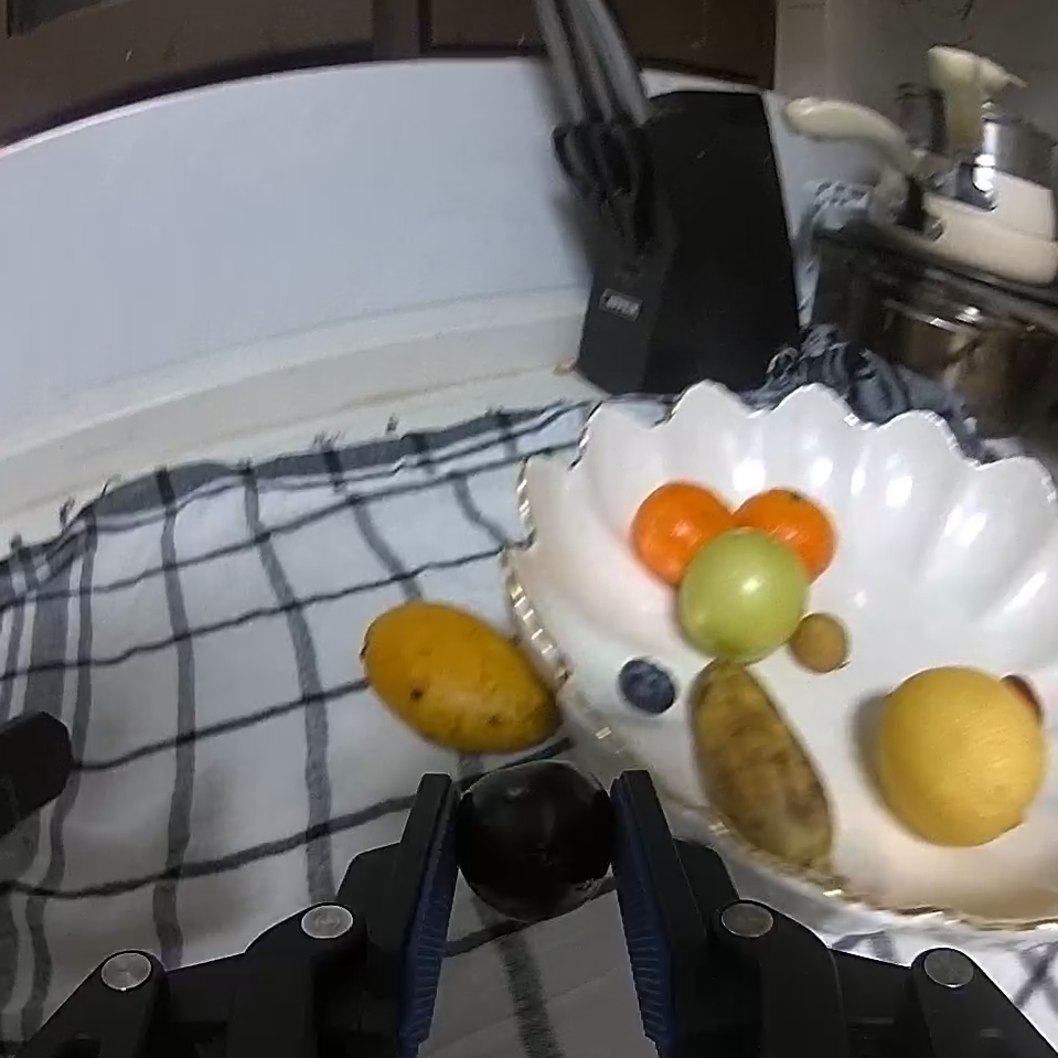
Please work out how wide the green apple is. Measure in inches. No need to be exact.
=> 2
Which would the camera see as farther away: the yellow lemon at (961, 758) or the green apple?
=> green apple
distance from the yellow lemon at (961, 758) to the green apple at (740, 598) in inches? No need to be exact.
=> 4
